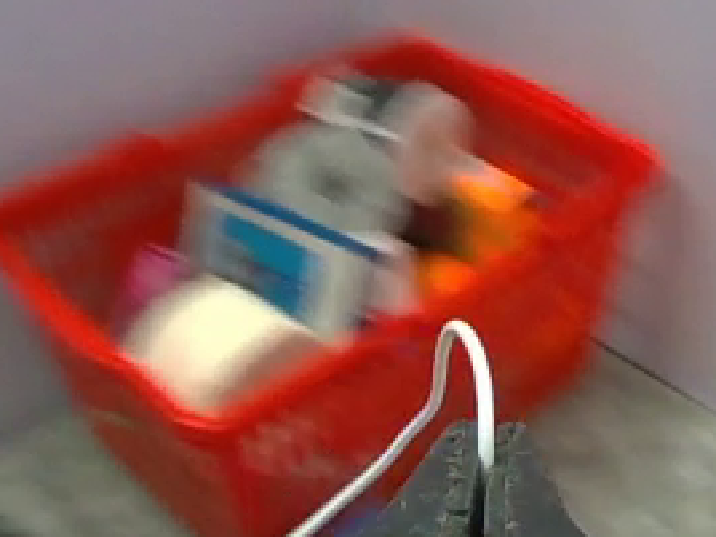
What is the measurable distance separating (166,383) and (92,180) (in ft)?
0.744

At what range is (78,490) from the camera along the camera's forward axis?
91.7cm

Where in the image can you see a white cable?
(345, 492)

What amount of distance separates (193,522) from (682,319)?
0.451m

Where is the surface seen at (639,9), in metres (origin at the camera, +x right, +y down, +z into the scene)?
(0.217, -0.200, 0.796)

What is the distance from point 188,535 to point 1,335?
0.786 feet

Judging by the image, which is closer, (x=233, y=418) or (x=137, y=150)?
(x=233, y=418)

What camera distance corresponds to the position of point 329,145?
2.880 feet

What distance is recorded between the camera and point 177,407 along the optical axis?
0.639 metres

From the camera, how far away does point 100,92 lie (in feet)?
2.985

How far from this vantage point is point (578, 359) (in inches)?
37.28

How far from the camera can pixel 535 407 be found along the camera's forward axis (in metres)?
0.942

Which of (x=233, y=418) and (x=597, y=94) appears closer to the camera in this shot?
(x=233, y=418)

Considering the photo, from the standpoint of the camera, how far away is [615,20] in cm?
82.0

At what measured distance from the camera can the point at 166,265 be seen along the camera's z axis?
906 mm

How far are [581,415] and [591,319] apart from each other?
0.305 ft

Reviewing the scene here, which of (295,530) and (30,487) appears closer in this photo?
(295,530)

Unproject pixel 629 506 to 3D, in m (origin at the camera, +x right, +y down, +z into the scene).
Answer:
(0.226, 0.199, 0.849)
